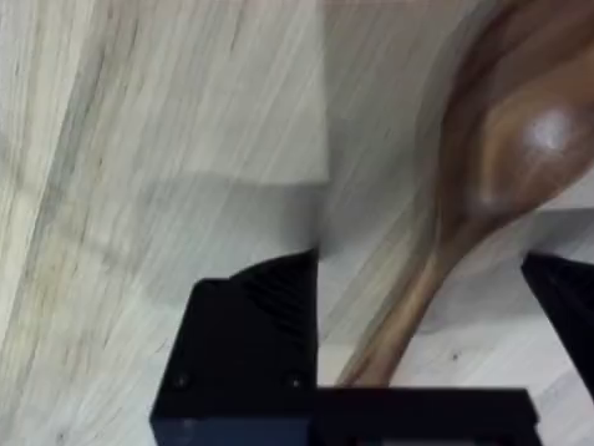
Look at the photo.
Question: Say the depth of the surface at (529, 121).
A: 0.039m
B: 0.156m
C: 0.020m
D: 0.078m
Answer: B

Question: I'd like the distance from the camera to the surface at (133, 236).
A: 0.206m
B: 0.384m
Answer: A

Question: How far is the surface at (133, 236) to the surface at (112, 394)?
A: 0.056m
B: 0.110m
Answer: B

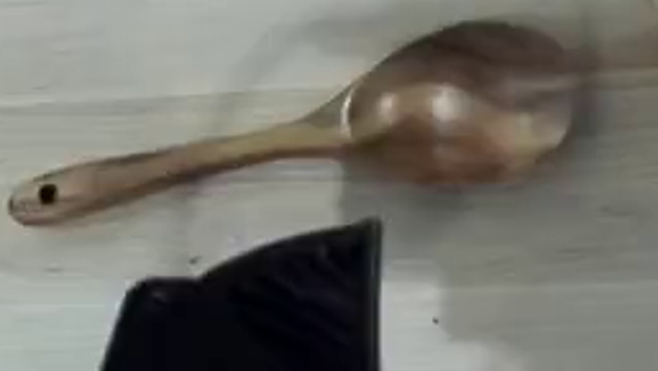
Question: Say the depth of the surface at (541, 44).
A: 0.692m
B: 0.379m
Answer: B

Question: I'd like the distance from the camera to the surface at (272, 129).
A: 0.597m
B: 0.410m
C: 0.870m
D: 1.266m
Answer: B

Question: How far is the surface at (579, 170) to the surface at (257, 175)?
A: 0.100m
B: 0.144m
Answer: B

